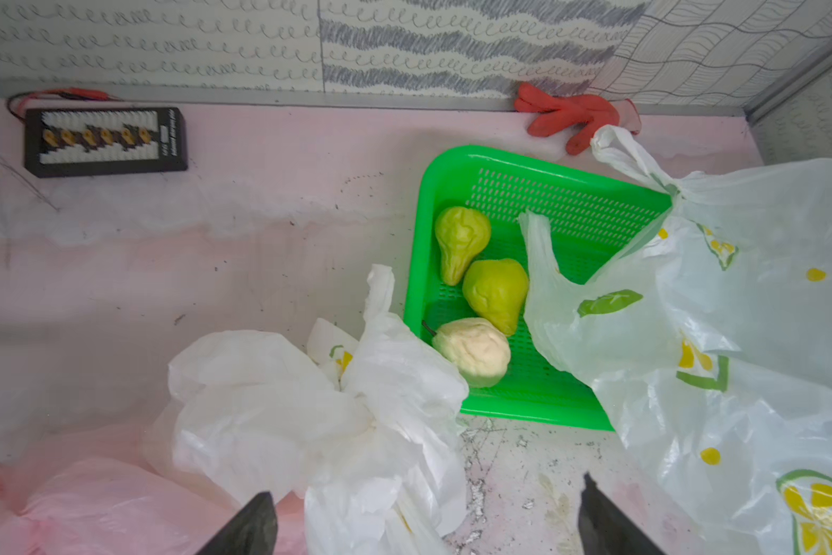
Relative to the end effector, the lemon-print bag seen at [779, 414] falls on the right.
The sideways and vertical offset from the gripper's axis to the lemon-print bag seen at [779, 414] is 22.3 centimeters right and 6.9 centimeters down.
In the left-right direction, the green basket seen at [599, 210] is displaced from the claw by 21.3 centimeters right.
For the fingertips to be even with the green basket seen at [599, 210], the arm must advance 38.3 centimeters.
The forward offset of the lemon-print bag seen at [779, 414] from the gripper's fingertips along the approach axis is 11.0 centimeters.
